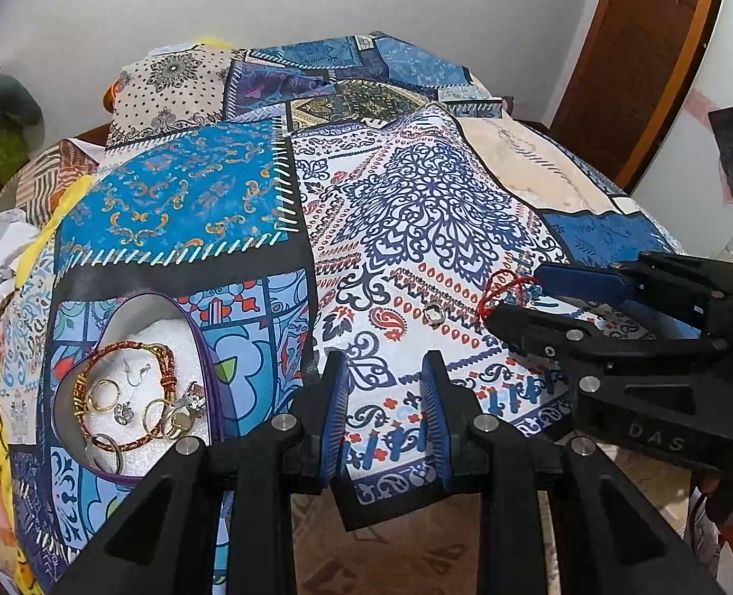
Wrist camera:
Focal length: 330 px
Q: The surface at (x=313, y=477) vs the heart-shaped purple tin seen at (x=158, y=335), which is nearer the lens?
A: Pretty sure it's the surface at (x=313, y=477).
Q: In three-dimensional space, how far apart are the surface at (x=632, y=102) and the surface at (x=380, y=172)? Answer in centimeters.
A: Somewhere around 185.5 centimeters.
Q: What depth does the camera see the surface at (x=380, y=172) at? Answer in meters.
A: Roughly 0.231 meters.
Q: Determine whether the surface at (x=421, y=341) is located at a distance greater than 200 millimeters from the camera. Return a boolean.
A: False
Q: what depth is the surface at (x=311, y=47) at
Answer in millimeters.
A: 611 millimeters or so.
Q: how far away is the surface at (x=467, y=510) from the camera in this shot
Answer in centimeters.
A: It's 8.5 centimeters away.
